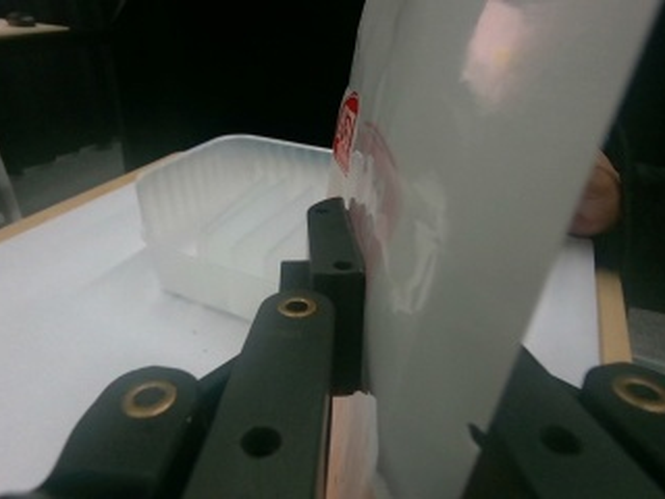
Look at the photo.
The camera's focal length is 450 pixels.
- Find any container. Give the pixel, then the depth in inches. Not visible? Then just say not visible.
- 231,223, 15.7 inches
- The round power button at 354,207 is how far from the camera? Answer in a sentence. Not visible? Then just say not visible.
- not visible
